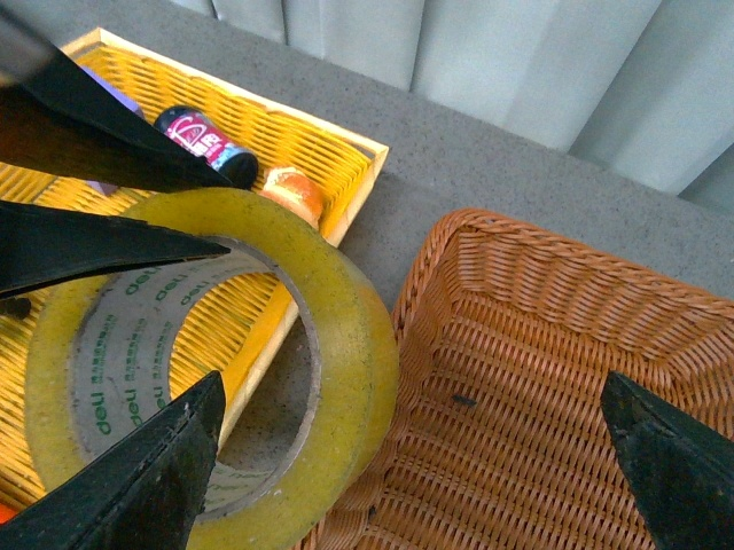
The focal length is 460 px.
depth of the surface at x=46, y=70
around 9.5 centimetres
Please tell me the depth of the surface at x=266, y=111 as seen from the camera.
around 35.8 centimetres
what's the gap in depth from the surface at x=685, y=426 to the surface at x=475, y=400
around 23.2 centimetres
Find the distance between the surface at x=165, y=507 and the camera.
around 7.7 centimetres
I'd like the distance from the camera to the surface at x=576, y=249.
around 30.3 centimetres
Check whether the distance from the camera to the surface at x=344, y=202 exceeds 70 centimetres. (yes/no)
no
